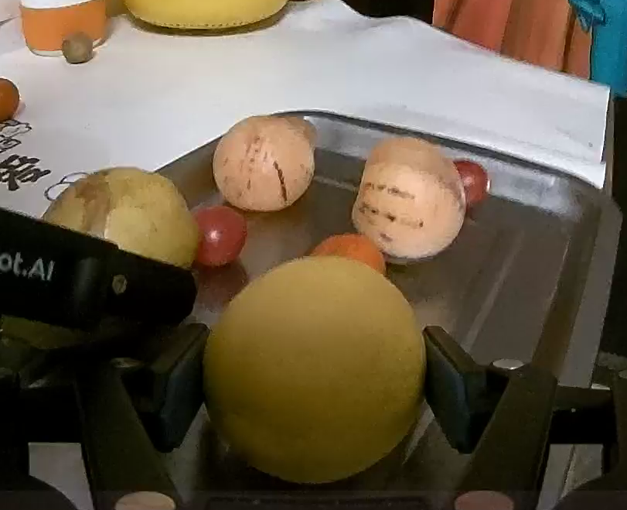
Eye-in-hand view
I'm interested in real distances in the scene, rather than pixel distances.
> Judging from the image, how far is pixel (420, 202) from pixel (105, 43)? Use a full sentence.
The Euclidean distance from pixel (420, 202) to pixel (105, 43) measures 38.9 centimetres.
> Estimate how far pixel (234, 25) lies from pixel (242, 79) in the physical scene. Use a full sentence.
Taking depth into account, pixel (242, 79) and pixel (234, 25) are 11.5 centimetres apart.
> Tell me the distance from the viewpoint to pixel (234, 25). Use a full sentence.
In camera coordinates, pixel (234, 25) has a depth of 49.1 centimetres.
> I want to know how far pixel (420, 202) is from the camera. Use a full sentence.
From where the picture was taken, pixel (420, 202) is about 20.4 centimetres away.
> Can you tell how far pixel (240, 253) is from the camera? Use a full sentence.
From where the picture was taken, pixel (240, 253) is about 23.7 centimetres away.
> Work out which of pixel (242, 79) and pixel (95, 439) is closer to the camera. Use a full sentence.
Between pixel (242, 79) and pixel (95, 439), the one that comes first in depth is pixel (95, 439).
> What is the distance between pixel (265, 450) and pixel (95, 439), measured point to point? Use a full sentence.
Pixel (95, 439) lies at a distance from pixel (265, 450) of about 4.9 centimetres.
